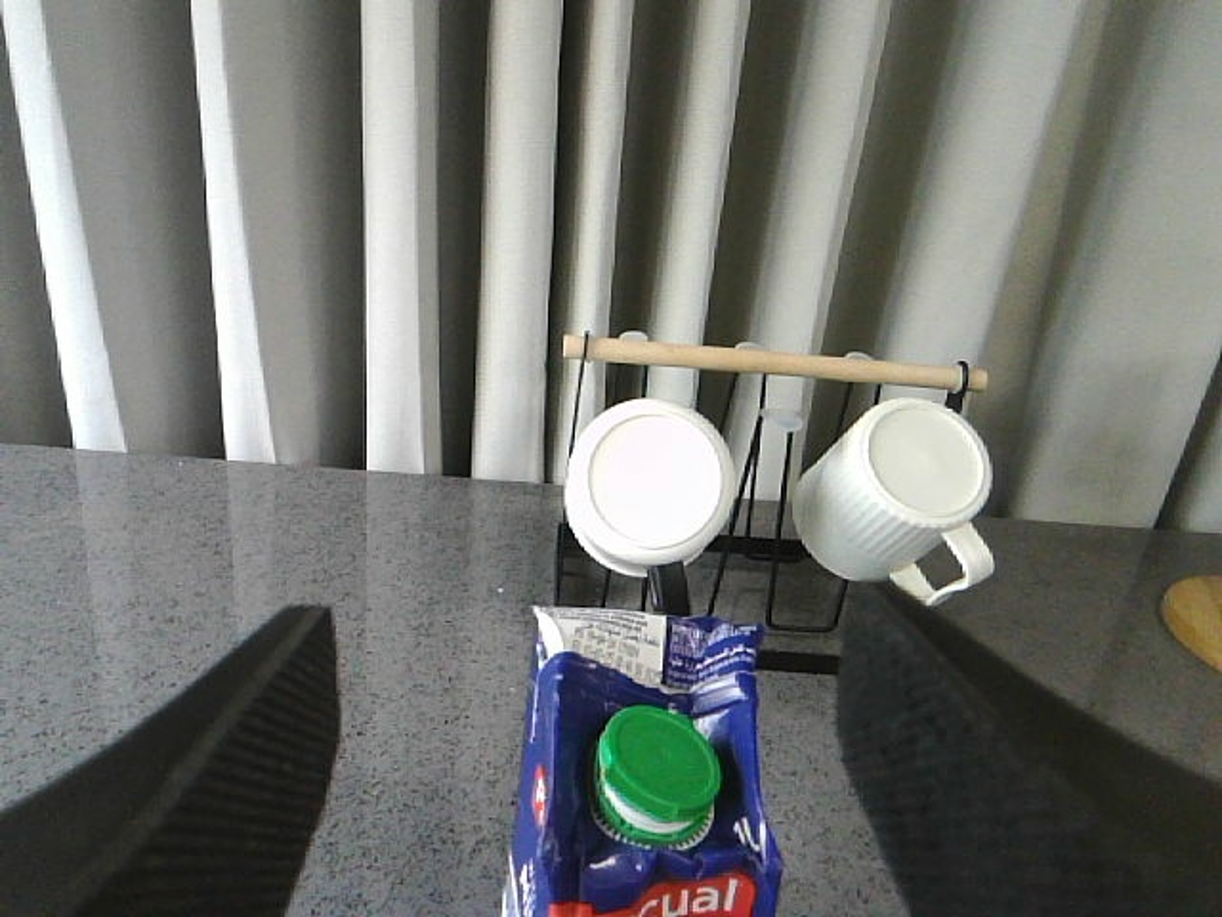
Query: Would a robot be mistaken if it reported that the cup at [902, 486] appears left of the green cap at [659, 772] in the camera image?
A: no
B: yes
Result: B
Query: Would moving the green cap at [659, 772] a bit to the left, as the camera sees it, bring it sideways closer to the cup at [902, 486]?
A: no
B: yes
Result: A
Query: Suppose a person claims the green cap at [659, 772] is closer to the lens than the cup at [902, 486]. Is that person wrong or right?
A: wrong
B: right
Result: B
Query: If a gripper carried one of them right in front of its camera, which would leave less of the scene visible, the cup at [902, 486] or the green cap at [659, 772]?
A: the cup
B: the green cap
Result: A
